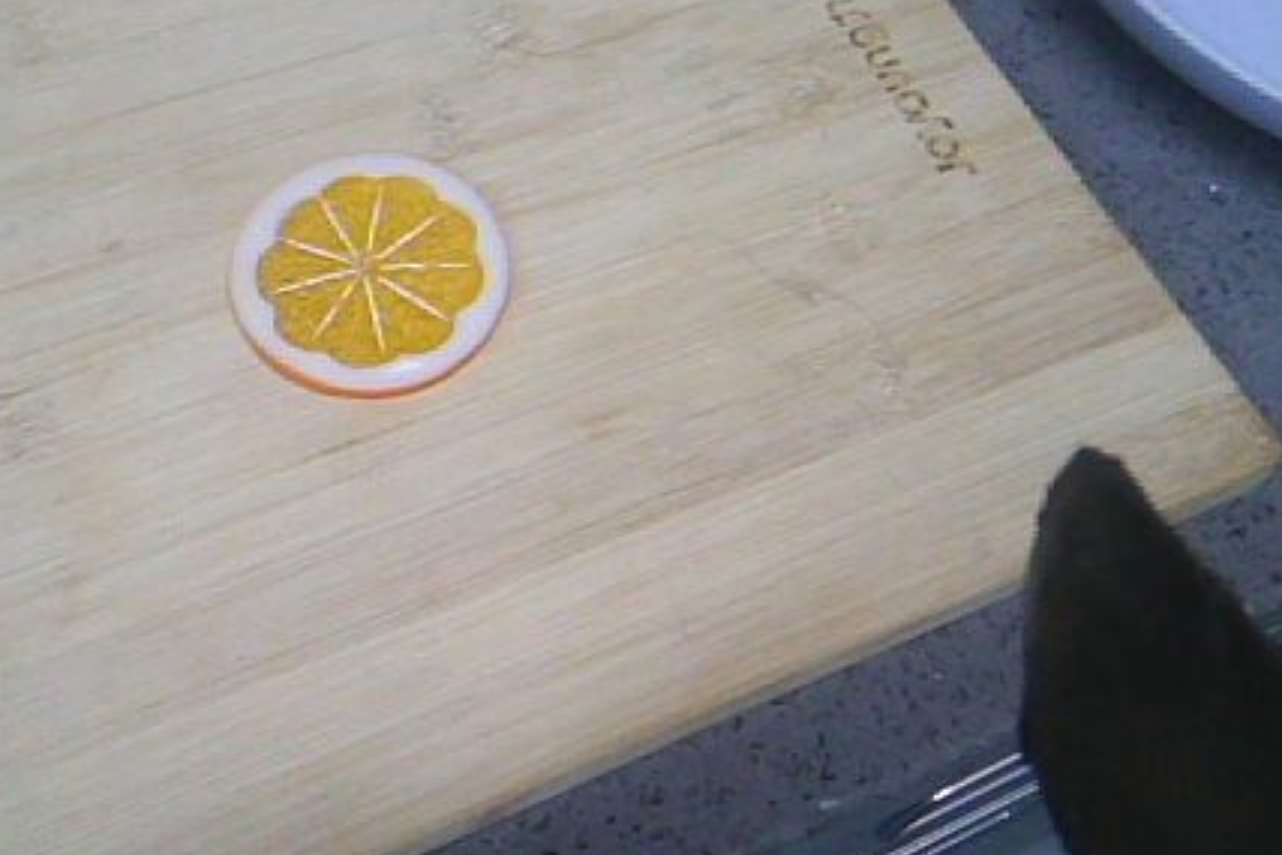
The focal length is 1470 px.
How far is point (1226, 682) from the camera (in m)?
0.081
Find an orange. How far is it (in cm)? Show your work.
Position in the image: (373, 262)
Edge pixels: (232, 274), (505, 274)
Apparent size = 505 - 232 = 273 px
Actual size ≈ 5.6 cm
Depth = focal length × actual size / apparent size = 1470 × 5.6 / 273 = 30.2 cm
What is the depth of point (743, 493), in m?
0.287
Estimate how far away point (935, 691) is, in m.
0.284
